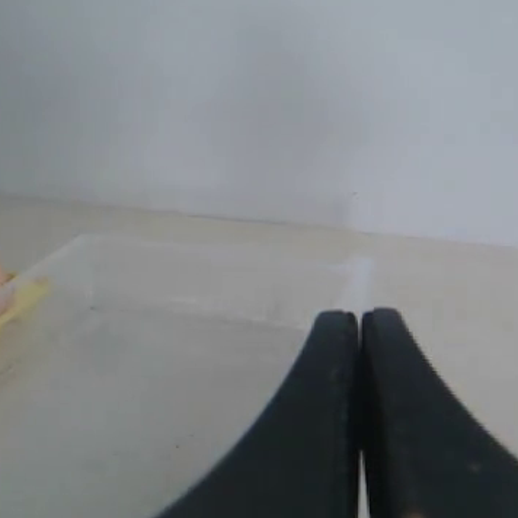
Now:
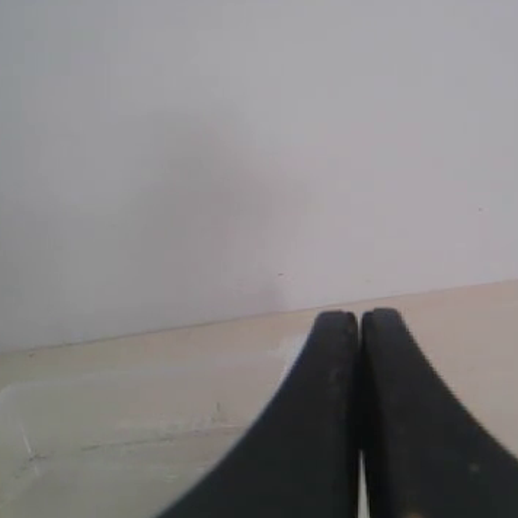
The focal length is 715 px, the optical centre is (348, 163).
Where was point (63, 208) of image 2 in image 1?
[161, 79]
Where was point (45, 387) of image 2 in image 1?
[118, 245]
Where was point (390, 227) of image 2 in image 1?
[475, 174]
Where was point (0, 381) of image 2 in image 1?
[72, 229]
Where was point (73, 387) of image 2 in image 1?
[143, 251]
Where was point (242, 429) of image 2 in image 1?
[293, 332]
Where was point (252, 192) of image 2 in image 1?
[346, 107]
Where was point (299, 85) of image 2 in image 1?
[419, 7]
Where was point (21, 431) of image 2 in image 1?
[87, 279]
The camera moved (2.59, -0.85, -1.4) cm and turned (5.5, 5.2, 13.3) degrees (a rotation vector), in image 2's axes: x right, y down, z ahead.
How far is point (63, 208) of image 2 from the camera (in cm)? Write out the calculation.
In image 1: (161, 79)
Lens distortion: small
Corrected for the turn = (161, 79) rotated by (-5.5, -5.2, -13.3) degrees = (84, 200)
Shift in x = 84 - 63 = 21 px
Pixels from centre = 84 - 348 = -264 px
Depth = (focal length * move right - pixels from centre * move ahead) / shift = (715 * 2.59 - (-264) * (-1.4)) / 21 = (1851.85 - 369.6) / 21 = 1482.25 / 21 = 70.6 cm
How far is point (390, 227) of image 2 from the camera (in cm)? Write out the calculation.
In image 1: (475, 174)
Lens distortion: small
Corrected for the turn = (475, 174) rotated by (-5.5, -5.2, -13.3) degrees = (417, 220)
Shift in x = 417 - 390 = 27 px
Pixels from centre = 417 - 348 = 69 px
Depth = (focal length * move right - pixels from centre * move ahead) / shift = (715 * 2.59 - 69 * (-1.4)) / 27 = (1851.85 - (-96.6)) / 27 = 1948.45 / 27 = 72.2 cm
